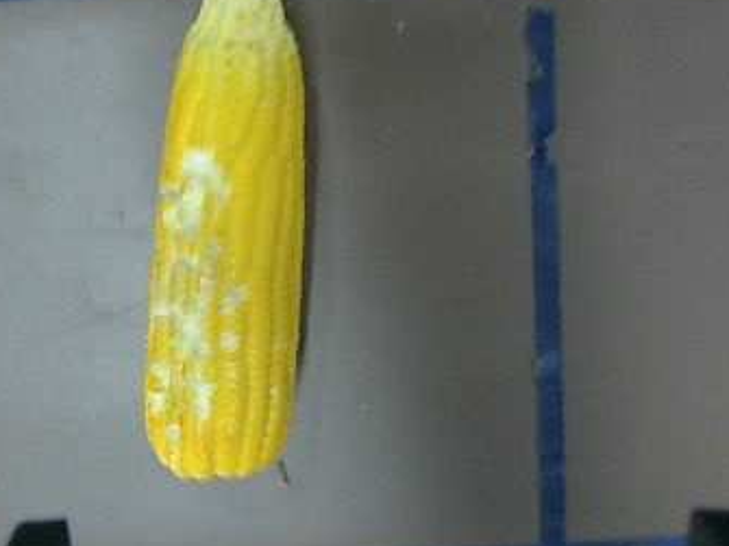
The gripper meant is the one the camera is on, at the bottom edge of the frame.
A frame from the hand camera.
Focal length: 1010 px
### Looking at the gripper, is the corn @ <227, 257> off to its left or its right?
Left, judging by the image.

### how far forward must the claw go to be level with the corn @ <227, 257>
Estimated 162 millimetres.

